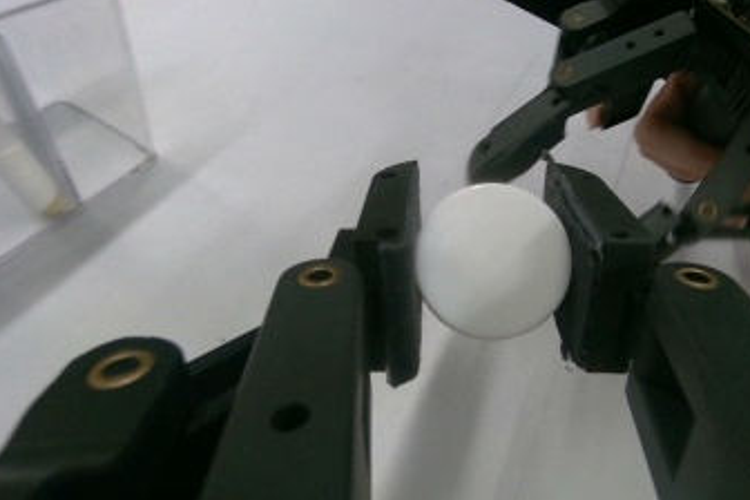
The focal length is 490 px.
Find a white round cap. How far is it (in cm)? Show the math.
Pixel: (492, 248)
Edges: (493, 184), (493, 338)
Span in pixels = 338 - 184 = 154 px
Physical span: about 3.1 cm
Depth = focal length * physical span / span in pixels = 490 * 3.1 / 154 = 9.9 cm
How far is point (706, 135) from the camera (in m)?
0.202
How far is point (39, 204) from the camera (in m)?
0.185
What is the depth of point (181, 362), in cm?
6.2
